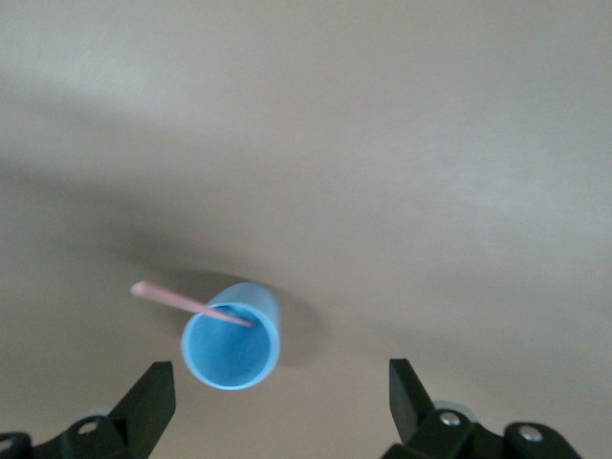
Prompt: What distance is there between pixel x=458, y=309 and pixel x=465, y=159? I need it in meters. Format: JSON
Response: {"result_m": 0.162}

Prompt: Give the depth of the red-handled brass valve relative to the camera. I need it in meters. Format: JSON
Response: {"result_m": null}

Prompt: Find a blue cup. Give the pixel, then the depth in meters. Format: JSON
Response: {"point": [232, 337], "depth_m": 0.370}

